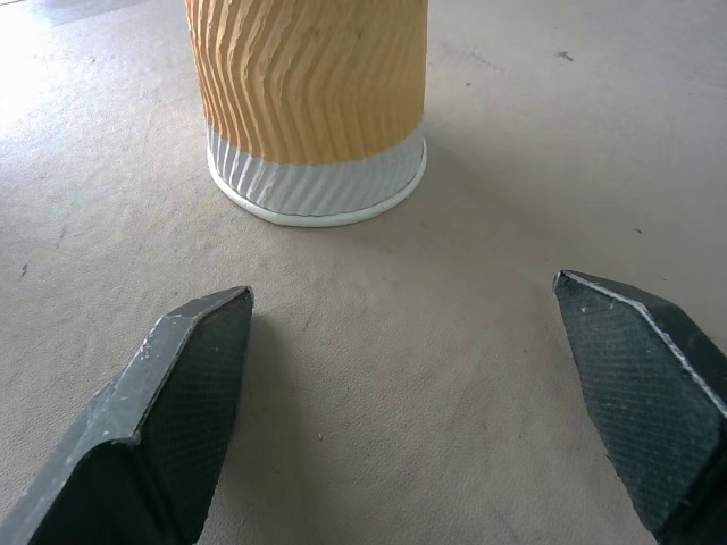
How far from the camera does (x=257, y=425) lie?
0.09 metres

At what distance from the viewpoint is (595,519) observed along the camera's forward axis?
82mm

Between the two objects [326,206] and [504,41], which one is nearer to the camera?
[326,206]

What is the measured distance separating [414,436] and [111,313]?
0.252ft

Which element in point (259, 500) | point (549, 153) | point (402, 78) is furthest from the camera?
point (549, 153)

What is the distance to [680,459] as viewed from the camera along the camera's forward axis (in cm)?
6.2

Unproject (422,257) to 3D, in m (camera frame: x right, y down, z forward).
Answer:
(0.016, -0.005, 0.121)

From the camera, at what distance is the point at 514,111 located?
167 millimetres

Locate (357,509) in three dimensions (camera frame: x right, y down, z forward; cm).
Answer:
(-0.1, 4.3, 8.2)

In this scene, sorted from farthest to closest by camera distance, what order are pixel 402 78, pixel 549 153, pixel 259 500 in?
pixel 549 153 > pixel 402 78 > pixel 259 500

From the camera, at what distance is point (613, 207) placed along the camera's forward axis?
0.14 metres

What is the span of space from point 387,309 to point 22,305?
9.0 centimetres

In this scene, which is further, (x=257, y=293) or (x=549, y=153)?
(x=549, y=153)

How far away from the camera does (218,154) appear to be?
124mm

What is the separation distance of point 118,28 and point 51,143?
88 mm

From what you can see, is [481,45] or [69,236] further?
[481,45]

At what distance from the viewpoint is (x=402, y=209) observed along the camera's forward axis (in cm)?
13.3

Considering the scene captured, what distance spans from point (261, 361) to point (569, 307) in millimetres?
67

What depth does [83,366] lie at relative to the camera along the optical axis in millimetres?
98

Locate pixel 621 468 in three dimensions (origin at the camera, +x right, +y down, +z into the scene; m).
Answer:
(0.044, 0.033, 0.075)

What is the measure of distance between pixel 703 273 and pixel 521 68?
0.11 meters

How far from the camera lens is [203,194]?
0.443 ft

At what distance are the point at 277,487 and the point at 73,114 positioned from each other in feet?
0.51
